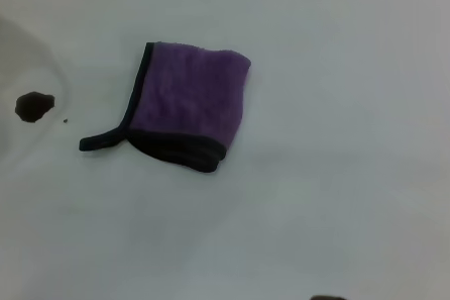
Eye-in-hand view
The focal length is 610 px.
Q: Does the width of the stain at pixel (35, 106) exceed 0.05 meters? Answer yes or no.
A: No
Q: depth of the rag at pixel (187, 106)
Report lengths in m. Round it.
A: ~0.58 meters
